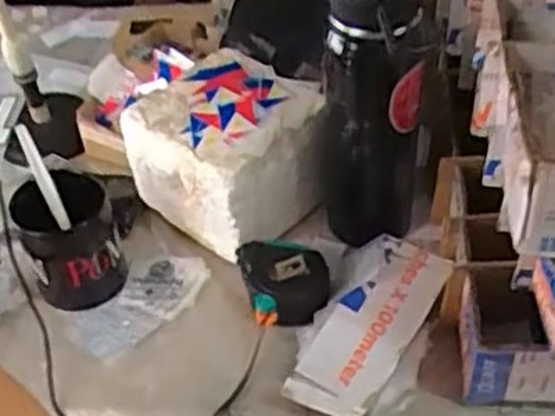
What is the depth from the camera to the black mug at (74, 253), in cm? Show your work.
Edges: (51, 172), (99, 306)
Physical size parallel to the image plane ≈ 12.4 cm
Size in pixels = sqrt((99 - 51)^2 + (306 - 172)^2) = 142 px
Focal length ≈ 840 px
Depth = focal length * physical size / size in pixels = 840 * 12.4 / 142 = 73.4 cm
